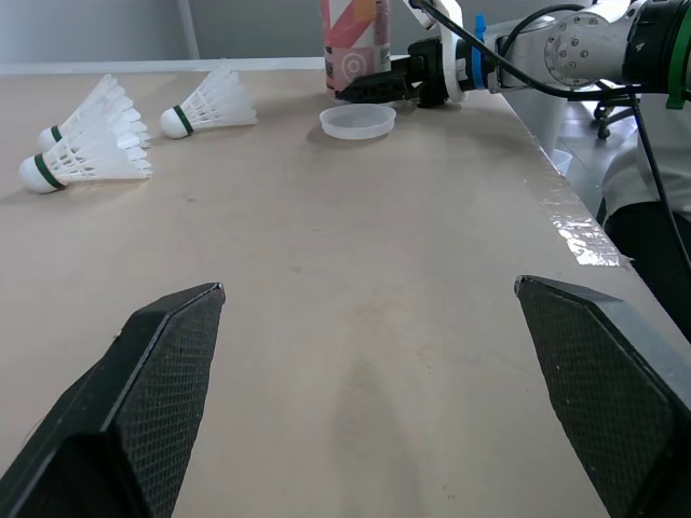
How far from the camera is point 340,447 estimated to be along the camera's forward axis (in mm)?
138

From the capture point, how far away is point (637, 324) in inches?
2.74

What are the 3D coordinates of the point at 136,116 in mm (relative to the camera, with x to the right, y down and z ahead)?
(-189, -128, 379)

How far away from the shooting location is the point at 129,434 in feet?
0.194

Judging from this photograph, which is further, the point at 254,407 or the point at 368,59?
the point at 368,59

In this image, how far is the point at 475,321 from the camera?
18.3 centimetres

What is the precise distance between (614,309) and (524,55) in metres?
0.349

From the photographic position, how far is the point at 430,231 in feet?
0.801

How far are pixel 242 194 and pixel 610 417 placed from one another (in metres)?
0.258

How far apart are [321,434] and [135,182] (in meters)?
0.253

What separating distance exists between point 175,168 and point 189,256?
5.11 inches

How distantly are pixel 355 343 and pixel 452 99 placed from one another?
324mm

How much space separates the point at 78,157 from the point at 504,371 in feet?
0.990

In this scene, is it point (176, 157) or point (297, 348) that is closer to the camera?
point (297, 348)

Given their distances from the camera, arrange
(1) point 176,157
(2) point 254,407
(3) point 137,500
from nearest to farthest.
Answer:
(3) point 137,500, (2) point 254,407, (1) point 176,157

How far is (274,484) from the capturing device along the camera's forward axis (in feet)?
0.420

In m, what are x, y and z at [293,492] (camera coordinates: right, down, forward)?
(-0.016, 0.070, 0.126)

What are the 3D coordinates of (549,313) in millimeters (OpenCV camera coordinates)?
(42, 12, 88)

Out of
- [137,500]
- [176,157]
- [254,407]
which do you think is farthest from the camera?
[176,157]

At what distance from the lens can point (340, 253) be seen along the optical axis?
0.228 m

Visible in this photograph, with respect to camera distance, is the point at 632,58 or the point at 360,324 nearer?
the point at 360,324

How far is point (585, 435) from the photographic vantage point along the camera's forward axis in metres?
0.075

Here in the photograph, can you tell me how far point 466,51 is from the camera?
38.2 cm
